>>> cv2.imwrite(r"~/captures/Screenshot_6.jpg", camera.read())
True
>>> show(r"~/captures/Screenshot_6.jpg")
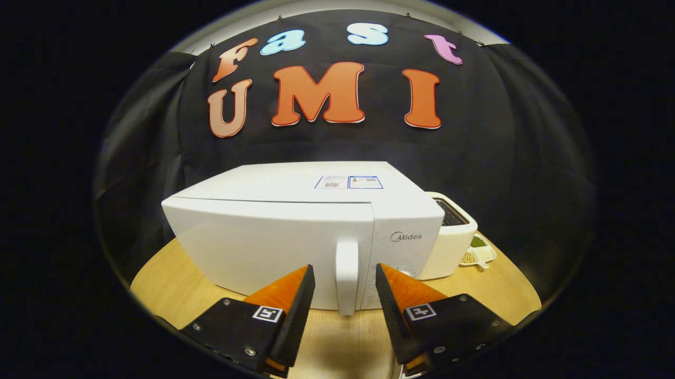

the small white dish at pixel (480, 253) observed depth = 13.1 inches
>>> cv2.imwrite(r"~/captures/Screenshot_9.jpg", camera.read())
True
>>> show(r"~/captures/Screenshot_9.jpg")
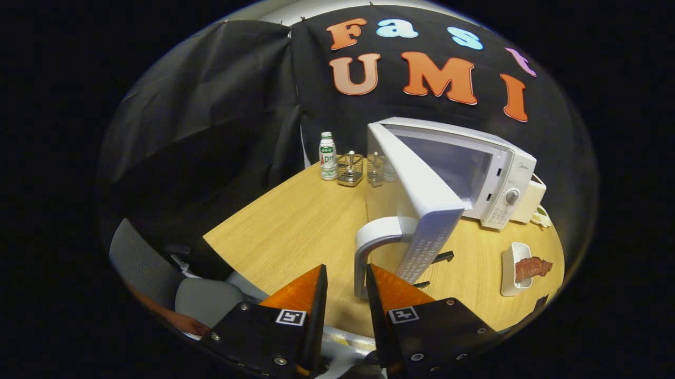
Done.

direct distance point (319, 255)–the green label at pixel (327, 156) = 16.0 inches
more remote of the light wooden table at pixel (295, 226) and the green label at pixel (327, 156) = the green label
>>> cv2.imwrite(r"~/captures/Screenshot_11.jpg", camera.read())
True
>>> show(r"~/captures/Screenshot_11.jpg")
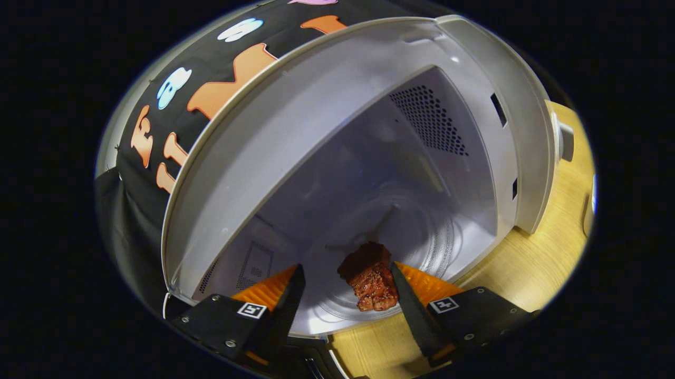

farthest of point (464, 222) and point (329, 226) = point (329, 226)
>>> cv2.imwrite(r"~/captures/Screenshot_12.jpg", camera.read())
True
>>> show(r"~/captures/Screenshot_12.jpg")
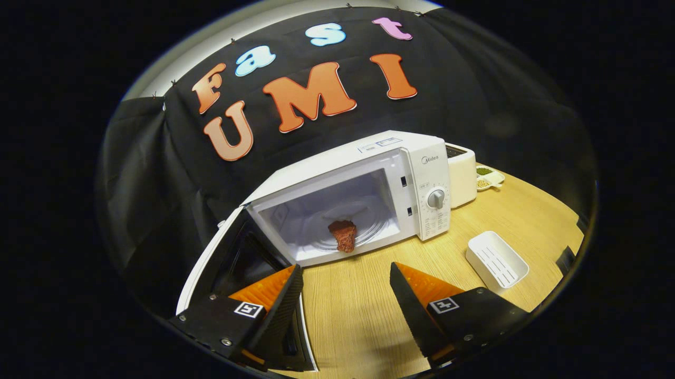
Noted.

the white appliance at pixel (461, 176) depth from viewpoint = 14.1 inches
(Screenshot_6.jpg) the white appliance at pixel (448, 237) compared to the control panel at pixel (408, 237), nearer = the control panel
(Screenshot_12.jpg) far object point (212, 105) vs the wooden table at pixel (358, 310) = point (212, 105)
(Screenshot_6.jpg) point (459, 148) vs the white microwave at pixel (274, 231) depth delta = 15.0 inches
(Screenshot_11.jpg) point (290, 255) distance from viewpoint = 11.7 inches
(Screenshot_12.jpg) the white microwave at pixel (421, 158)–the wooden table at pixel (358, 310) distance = 13.0 inches
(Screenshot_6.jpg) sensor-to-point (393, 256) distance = 6.6 inches
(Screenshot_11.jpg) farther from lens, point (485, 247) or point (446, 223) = point (446, 223)
